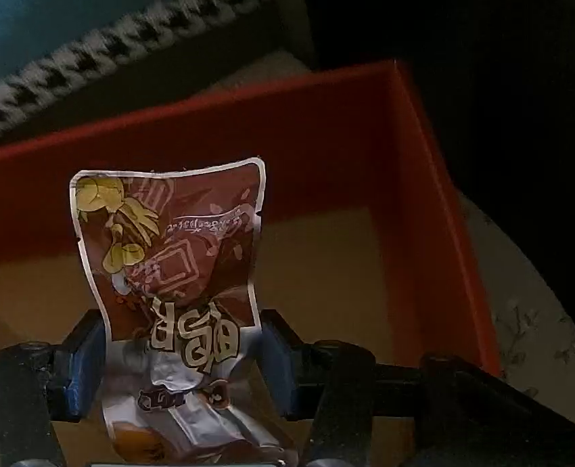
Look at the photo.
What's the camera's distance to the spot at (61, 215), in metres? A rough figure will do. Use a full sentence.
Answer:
The spot at (61, 215) lies at roughly 0.21 metres from the camera.
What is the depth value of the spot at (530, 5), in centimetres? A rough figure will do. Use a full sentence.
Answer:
The spot at (530, 5) lies at roughly 11 centimetres from the camera.
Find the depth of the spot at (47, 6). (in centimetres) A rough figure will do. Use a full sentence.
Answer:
The range from the camera to the spot at (47, 6) is 20 centimetres.
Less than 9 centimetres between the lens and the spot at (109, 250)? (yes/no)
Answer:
no
